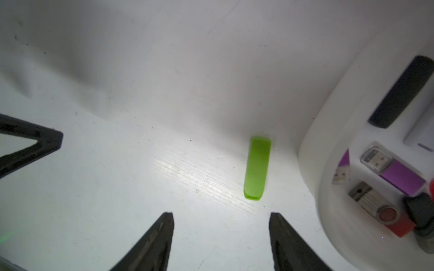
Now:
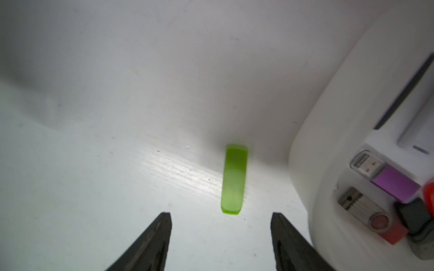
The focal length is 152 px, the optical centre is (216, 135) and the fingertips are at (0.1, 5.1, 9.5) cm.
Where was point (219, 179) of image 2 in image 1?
[243, 167]
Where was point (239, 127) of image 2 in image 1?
[263, 121]
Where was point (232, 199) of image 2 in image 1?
[255, 186]
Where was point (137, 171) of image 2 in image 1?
[170, 158]
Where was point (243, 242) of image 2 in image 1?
[261, 228]
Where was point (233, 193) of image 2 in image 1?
[256, 180]
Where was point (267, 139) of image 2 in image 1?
[287, 132]
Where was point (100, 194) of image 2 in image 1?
[136, 177]
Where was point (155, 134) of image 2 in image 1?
[189, 125]
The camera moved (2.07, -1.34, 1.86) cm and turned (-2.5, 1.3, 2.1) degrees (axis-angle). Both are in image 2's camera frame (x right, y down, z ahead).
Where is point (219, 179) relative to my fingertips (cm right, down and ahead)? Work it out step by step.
Match in image 1: (243, 167)
Lens distortion: small
Corrected for the turn = (243, 167) rotated by (2.5, -1.3, -2.1) degrees = (240, 159)
Shift in x = 240 - 219 = 21 px
Pixels from centre = 240 - 216 = 24 px
Depth = (focal length · move right - pixels from centre · move ahead) / shift = (152 · 2.07 - 24 · 1.86) / 21 = (314.64 - 44.64) / 21 = 270 / 21 = 12.9 cm
Right of the camera ≈ 0.3 cm
Down from the camera ≈ 3.5 cm
Offset = (right, down, depth) - fingertips = (0.3, 3.5, 12.9) - (0.1, 5.1, 9.5) = (0.2, -1.6, 3.4) cm
Would the fingertips close on that exact spot? no
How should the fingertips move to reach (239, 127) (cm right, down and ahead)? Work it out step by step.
Match in image 1: (263, 121)
Lens distortion: small
Corrected for the turn = (263, 121) rotated by (2.5, -1.3, -2.1) degrees = (259, 113)
Shift in x = 259 - 239 = 20 px
Pixels from centre = 259 - 216 = 43 px
Depth = (focal length · move right - pixels from centre · move ahead) / shift = (152 · 2.07 - 43 · 1.86) / 20 = (314.64 - 79.98) / 20 = 234.66 / 20 = 11.7 cm
Right of the camera = (x - centre x) · depth / focal length = (239 - 216) · 11.7 / 152 = 1.8 cm
Down from the camera = (y - centre y) · depth / focal length = (127 - 135) · 11.7 / 152 = -0.6 cm
Offset = (right, down, depth) - fingertips = (1.8, -0.6, 11.7) - (0.1, 5.1, 9.5) = (1.7, -5.7, 2.2) cm
Would the fingertips close on that exact spot? no
